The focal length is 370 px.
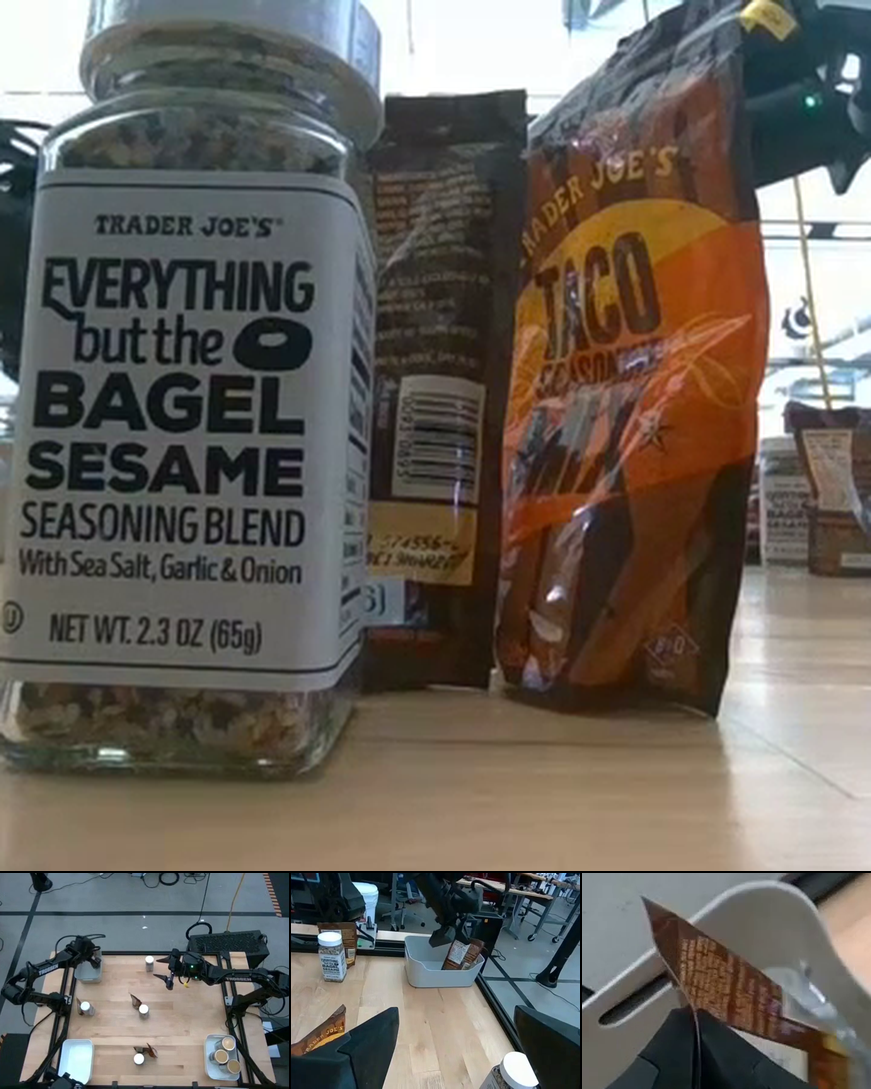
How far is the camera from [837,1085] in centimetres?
14.8

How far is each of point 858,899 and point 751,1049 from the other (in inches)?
6.19

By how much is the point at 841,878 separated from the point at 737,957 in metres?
0.103

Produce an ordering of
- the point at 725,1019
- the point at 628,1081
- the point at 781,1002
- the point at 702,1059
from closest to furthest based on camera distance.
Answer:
the point at 628,1081
the point at 702,1059
the point at 725,1019
the point at 781,1002

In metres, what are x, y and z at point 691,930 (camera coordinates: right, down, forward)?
(-0.011, -0.016, 0.117)

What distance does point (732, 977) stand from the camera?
12.8cm

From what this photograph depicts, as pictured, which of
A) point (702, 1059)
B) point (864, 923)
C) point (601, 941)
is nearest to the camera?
point (702, 1059)

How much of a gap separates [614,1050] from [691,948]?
0.073 m

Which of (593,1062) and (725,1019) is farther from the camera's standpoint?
(593,1062)

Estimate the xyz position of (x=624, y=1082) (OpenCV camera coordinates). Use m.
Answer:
(-0.018, 0.018, 0.063)

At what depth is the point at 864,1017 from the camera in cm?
16.2

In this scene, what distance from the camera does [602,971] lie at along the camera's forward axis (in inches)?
46.73

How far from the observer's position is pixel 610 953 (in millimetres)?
1198

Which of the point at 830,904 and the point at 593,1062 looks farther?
the point at 830,904

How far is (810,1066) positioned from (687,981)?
0.060 metres

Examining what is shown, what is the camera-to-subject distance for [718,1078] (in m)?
0.076

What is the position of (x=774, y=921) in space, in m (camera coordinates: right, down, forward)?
(0.018, -0.023, 0.148)

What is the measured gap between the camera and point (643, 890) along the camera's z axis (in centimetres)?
123.0

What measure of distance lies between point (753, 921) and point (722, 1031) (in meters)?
0.069

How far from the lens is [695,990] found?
0.377 ft

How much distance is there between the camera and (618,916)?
1227 millimetres

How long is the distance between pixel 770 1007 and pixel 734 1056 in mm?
64

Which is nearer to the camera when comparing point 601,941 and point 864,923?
point 864,923
